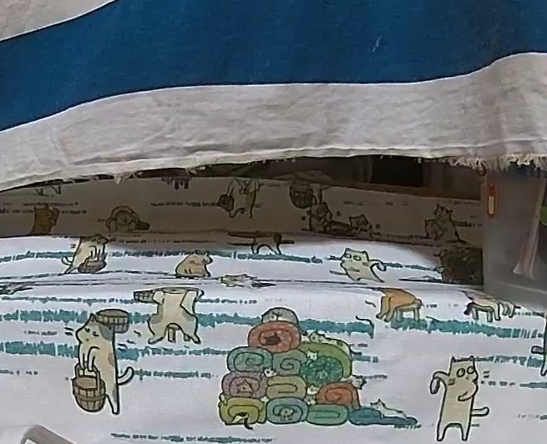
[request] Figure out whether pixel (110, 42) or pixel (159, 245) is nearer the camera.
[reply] pixel (110, 42)
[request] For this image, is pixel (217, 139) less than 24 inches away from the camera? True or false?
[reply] true
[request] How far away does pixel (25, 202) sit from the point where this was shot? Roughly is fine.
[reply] approximately 16 inches
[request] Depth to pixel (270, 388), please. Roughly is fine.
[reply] approximately 10 inches
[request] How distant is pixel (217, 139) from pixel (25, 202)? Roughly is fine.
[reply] approximately 8 inches
